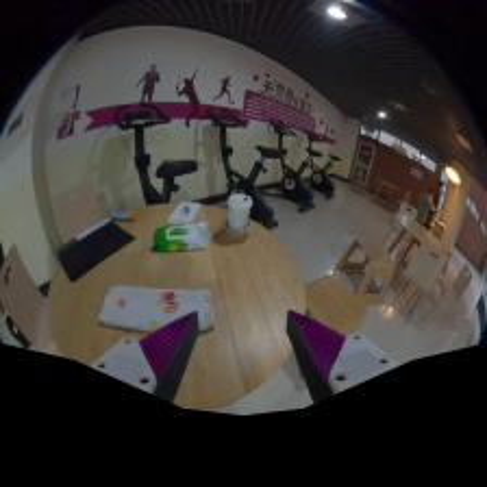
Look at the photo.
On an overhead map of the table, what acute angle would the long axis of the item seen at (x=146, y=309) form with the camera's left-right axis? about 9°
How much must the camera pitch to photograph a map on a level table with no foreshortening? about 55°
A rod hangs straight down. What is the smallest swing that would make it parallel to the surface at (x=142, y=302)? about 89°
